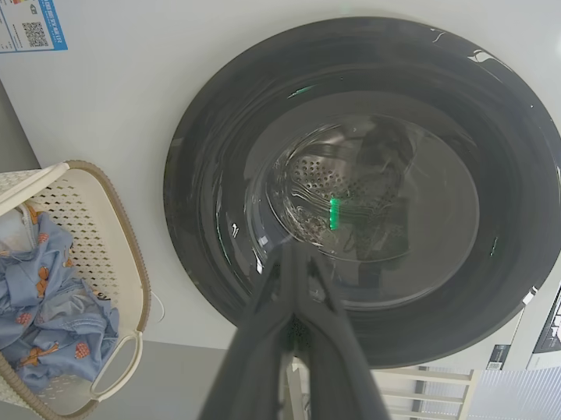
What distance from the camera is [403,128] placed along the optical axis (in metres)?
0.421

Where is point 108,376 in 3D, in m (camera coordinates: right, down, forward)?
(-0.224, 0.217, 0.531)

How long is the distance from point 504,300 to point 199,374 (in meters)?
0.928

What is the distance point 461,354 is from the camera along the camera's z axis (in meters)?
0.589

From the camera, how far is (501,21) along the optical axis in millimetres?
321

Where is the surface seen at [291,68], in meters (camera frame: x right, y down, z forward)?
(0.010, -0.134, 0.359)

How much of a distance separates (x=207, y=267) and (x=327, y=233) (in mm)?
170

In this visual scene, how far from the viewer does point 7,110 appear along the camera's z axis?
1.667ft

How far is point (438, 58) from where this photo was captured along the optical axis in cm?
32.5

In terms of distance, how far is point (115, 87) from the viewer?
44.1 cm

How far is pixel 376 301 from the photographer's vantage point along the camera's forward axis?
1.810 ft

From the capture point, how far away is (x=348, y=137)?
1.499 feet

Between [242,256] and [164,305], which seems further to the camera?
[164,305]

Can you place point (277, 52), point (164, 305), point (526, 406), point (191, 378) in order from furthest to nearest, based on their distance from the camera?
point (526, 406)
point (191, 378)
point (164, 305)
point (277, 52)

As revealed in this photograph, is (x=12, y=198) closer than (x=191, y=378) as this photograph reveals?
Yes

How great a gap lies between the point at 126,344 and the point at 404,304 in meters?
0.395

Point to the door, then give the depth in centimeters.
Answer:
(507, 146), 36.6 centimeters

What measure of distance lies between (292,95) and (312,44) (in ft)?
0.180
